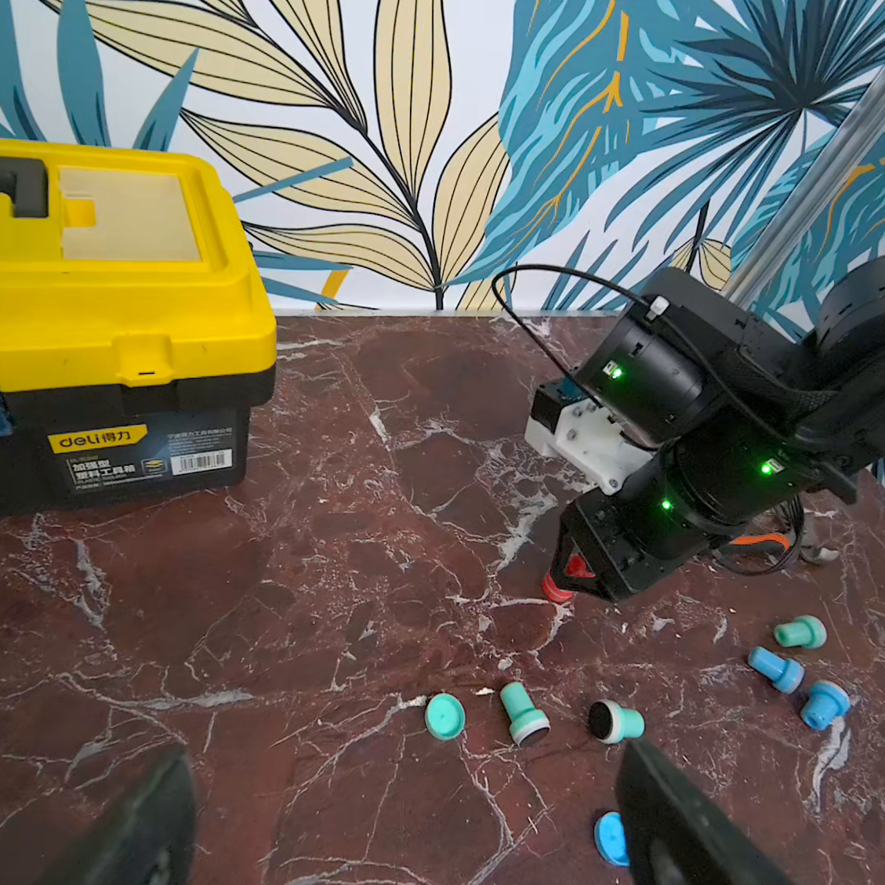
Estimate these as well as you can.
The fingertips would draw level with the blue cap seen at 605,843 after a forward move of 14cm.
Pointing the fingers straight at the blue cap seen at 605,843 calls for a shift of 13cm to the right and 26cm down.
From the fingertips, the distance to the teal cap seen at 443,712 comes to 29cm.
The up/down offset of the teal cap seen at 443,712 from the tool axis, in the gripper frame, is 21cm down.
